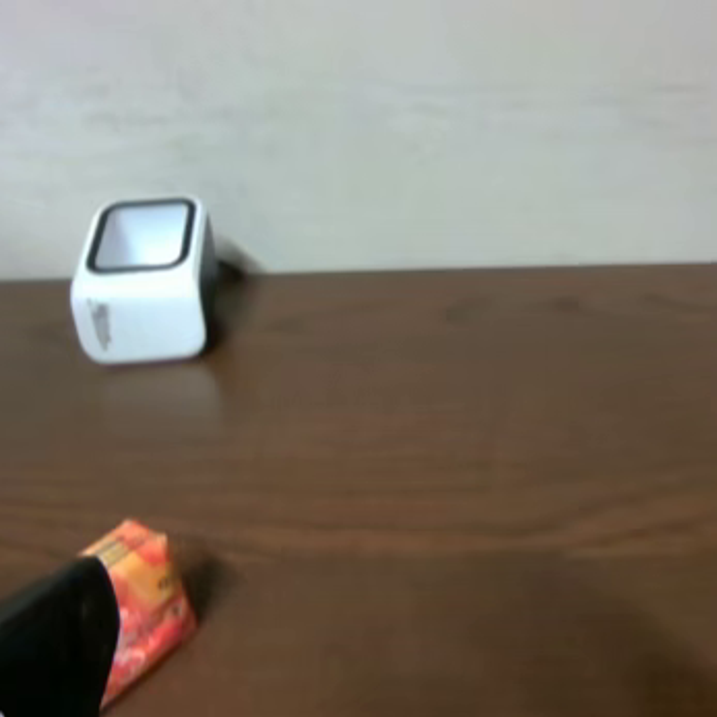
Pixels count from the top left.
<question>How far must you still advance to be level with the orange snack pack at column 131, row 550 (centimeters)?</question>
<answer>~12.5 cm</answer>
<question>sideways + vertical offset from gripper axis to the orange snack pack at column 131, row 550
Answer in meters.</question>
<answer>left by 0.116 m, down by 0.094 m</answer>
